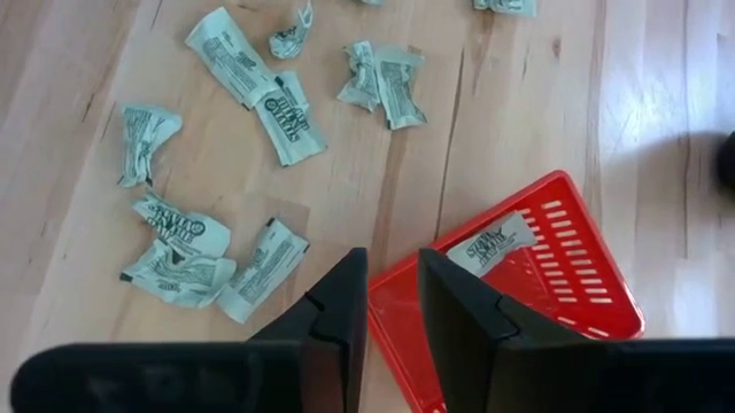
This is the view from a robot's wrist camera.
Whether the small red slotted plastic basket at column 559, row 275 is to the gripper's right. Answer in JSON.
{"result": true}
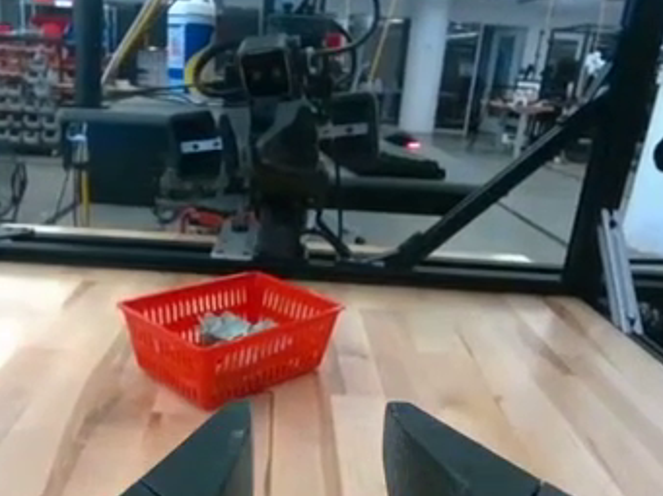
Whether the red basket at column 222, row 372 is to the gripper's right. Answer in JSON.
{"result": false}
